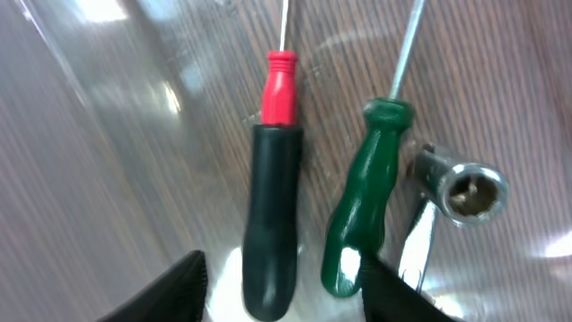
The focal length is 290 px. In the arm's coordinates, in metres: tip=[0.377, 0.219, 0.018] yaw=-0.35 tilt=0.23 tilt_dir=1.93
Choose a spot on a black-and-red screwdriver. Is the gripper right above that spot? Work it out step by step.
Black-and-red screwdriver: at (273, 215)
Spot straight below the gripper: (282, 266)
Error right in the picture: about -0.003 m
Error up in the picture: about 0.018 m
Picture right, in the arm's axes = (cos(yaw), sin(yaw)) = (cos(-0.35), sin(-0.35)) = (0.939, -0.343)
Picture up, in the arm's axes = (-sin(yaw), cos(yaw)) = (0.343, 0.939)
Move = error right * picture right + error up * picture up = -0.003 * (0.939, -0.343) + 0.018 * (0.343, 0.939) = (0.003, 0.018) m
Goal = tip + move = (0.377, 0.219) + (0.003, 0.018) = (0.380, 0.237) m
Distance to move = sqrt(0.003^2 + 0.018^2) = 0.018 m
Lined up (within 0.02 m)? 0.018 < 0.02, so yes
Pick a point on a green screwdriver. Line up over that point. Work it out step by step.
Green screwdriver: at (362, 224)
Spot straight below the gripper: (282, 266)
Error right in the picture: about 0.025 m
Error up in the picture: about 0.013 m
Picture right, in the arm's axes = (cos(yaw), sin(yaw)) = (cos(-0.35), sin(-0.35)) = (0.939, -0.343)
Picture up, in the arm's axes = (-sin(yaw), cos(yaw)) = (0.343, 0.939)
Move = error right * picture right + error up * picture up = 0.025 * (0.939, -0.343) + 0.013 * (0.343, 0.939) = (0.028, 0.004) m
Goal = tip + move = (0.377, 0.219) + (0.028, 0.004) = (0.405, 0.223) m
Distance to move = sqrt(0.028^2 + 0.004^2) = 0.028 m
Lined up before the move (within 0.02 m)? 0.028 >= 0.02, so no
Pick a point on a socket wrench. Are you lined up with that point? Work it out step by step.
Socket wrench: at (460, 189)
Spot straight below the gripper: (282, 266)
Error right in the picture: about 0.047 m
Error up in the picture: about 0.032 m
Picture right, in the arm's axes = (cos(yaw), sin(yaw)) = (cos(-0.35), sin(-0.35)) = (0.939, -0.343)
Picture up, in the arm's axes = (-sin(yaw), cos(yaw)) = (0.343, 0.939)
Move = error right * picture right + error up * picture up = 0.047 * (0.939, -0.343) + 0.032 * (0.343, 0.939) = (0.055, 0.014) m
Goal = tip + move = (0.377, 0.219) + (0.055, 0.014) = (0.432, 0.233) m
Distance to move = sqrt(0.055^2 + 0.014^2) = 0.057 m
Lined up (within 0.02 m)? 0.057 >= 0.02, so no
